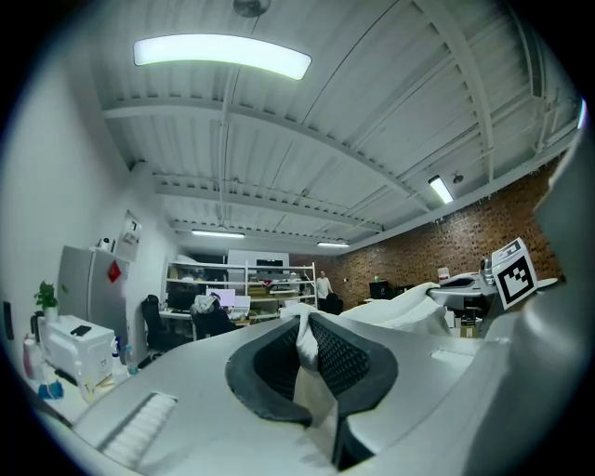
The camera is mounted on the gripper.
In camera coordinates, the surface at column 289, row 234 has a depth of 4.16 m.
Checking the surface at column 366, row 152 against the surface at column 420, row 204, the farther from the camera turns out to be the surface at column 420, row 204.
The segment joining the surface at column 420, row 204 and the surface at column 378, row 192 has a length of 1.00 m.
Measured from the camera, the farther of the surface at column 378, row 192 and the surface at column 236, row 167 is the surface at column 378, row 192.
